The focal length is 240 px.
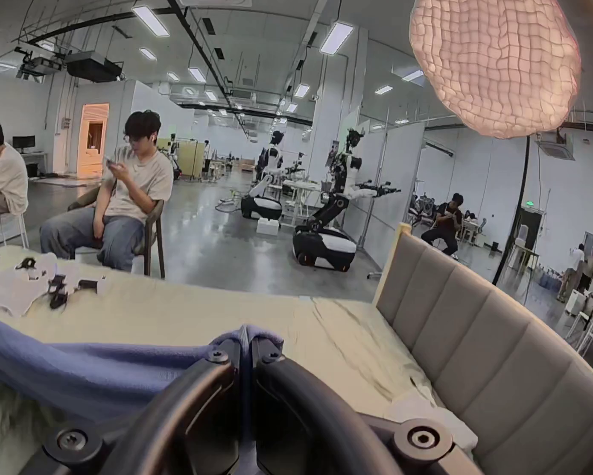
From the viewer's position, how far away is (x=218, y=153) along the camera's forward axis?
6830 mm

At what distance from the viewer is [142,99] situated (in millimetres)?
5288

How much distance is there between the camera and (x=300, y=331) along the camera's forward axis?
798 millimetres

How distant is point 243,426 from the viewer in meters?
0.081

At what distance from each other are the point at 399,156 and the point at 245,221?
2.510m

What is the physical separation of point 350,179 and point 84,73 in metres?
7.408

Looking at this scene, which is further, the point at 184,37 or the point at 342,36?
the point at 184,37

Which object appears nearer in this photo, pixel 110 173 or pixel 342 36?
pixel 110 173

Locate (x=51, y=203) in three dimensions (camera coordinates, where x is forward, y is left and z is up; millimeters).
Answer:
(2706, 4234, 618)

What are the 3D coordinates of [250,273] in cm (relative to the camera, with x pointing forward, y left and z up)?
(219.2, 42.0, -33.2)

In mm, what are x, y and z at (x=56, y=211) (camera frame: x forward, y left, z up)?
(2431, 3621, 410)

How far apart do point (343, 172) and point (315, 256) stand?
0.929 metres

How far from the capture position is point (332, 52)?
3836mm

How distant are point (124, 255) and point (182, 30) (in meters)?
6.737

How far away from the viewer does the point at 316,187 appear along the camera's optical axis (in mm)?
3798

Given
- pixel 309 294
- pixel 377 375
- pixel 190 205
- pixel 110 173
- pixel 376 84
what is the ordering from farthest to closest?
pixel 376 84, pixel 190 205, pixel 309 294, pixel 110 173, pixel 377 375

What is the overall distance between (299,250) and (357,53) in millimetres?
5565

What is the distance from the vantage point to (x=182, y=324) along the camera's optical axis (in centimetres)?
68.0

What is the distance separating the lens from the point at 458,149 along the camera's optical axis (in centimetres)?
663.5

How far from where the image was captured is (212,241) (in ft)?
9.027

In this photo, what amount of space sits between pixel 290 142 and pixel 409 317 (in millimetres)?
6720

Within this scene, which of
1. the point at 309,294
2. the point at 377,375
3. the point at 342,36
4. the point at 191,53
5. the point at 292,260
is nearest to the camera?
the point at 377,375

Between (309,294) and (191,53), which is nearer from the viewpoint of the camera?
(309,294)
